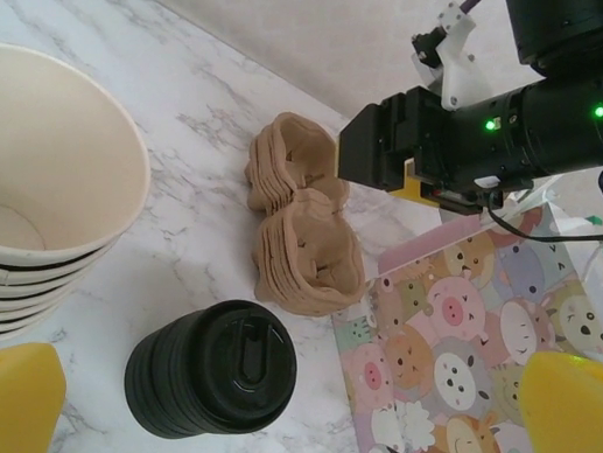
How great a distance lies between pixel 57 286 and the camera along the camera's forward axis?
17.8 cm

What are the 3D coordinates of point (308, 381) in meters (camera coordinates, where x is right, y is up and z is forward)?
(0.007, -0.163, 0.480)

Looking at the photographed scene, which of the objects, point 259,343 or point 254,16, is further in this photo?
point 254,16

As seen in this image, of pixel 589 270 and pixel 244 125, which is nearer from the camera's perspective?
pixel 589 270

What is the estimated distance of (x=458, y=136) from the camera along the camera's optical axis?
0.297m

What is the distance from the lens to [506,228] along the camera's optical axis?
1.241 ft

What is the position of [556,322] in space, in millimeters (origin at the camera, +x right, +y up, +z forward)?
(198, -75, 357)

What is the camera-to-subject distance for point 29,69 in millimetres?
175

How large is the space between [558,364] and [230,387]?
237 millimetres

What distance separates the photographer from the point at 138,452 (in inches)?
13.19

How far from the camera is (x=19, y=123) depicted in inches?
7.43

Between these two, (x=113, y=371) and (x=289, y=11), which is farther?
(x=289, y=11)

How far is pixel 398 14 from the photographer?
25.10 inches

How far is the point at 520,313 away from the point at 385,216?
0.371 meters

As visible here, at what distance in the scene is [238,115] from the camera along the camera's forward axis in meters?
0.584

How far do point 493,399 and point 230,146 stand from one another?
15.06 inches

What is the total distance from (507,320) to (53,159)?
356 mm

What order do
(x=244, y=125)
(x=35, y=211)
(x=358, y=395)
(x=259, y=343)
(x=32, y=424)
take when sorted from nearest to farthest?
(x=32, y=424) < (x=35, y=211) < (x=259, y=343) < (x=358, y=395) < (x=244, y=125)

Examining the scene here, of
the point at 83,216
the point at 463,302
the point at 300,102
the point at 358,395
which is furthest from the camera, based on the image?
the point at 300,102

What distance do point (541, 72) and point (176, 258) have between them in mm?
327

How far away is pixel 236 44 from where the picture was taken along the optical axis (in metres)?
0.644

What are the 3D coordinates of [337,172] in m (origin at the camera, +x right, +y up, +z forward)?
(0.027, 0.042, 0.352)

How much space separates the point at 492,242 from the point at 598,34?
0.204 m
